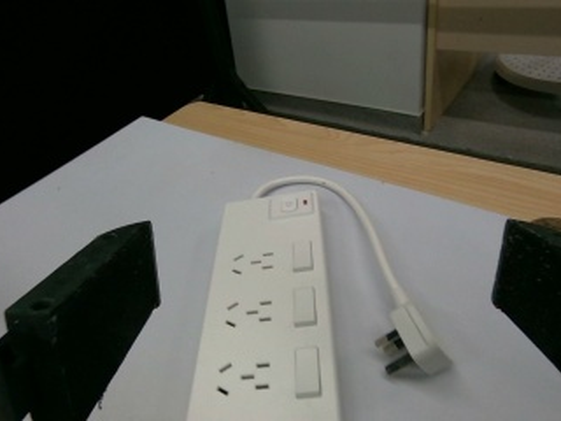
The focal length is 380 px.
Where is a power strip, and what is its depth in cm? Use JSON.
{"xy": [265, 371], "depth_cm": 22.2}
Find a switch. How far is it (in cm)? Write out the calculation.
Position in the image: (307, 355)
Opposite edges: (307, 348), (307, 397)
Size in the image = 397 − 348 = 49 px
True size ≈ 2.7 cm
Depth = focal length × true size / size in the image = 380 × 2.7 / 49 = 20.9 cm
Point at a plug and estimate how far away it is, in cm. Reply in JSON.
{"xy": [412, 337], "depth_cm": 21.4}
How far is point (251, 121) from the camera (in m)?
0.555
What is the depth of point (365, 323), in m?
0.260
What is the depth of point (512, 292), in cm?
9.0
